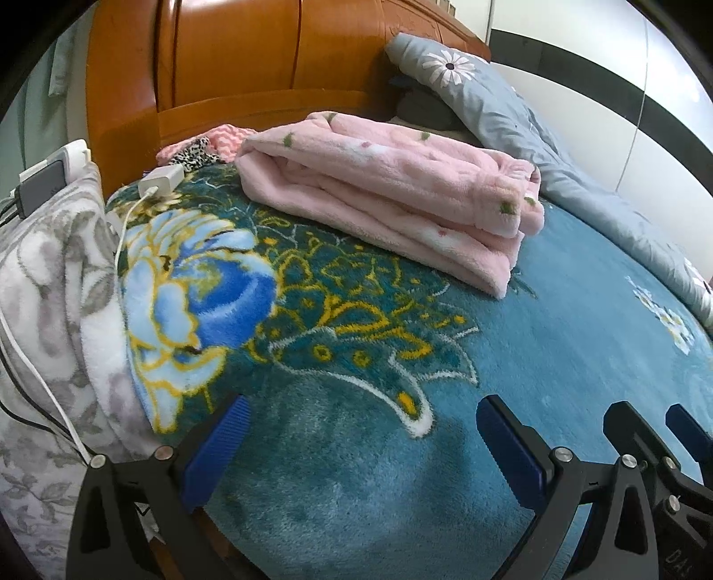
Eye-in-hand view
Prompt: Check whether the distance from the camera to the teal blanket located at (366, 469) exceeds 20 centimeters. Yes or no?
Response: no

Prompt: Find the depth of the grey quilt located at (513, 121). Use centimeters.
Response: 45.3 centimeters from the camera.

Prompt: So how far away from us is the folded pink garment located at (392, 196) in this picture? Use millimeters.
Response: Somewhere near 208 millimeters.

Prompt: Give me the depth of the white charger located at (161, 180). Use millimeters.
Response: About 261 millimeters.

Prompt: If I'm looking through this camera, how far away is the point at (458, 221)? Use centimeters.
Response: I'd say 19.4 centimeters.

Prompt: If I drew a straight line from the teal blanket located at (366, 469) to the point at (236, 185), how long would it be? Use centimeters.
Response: The distance is about 34.0 centimeters.

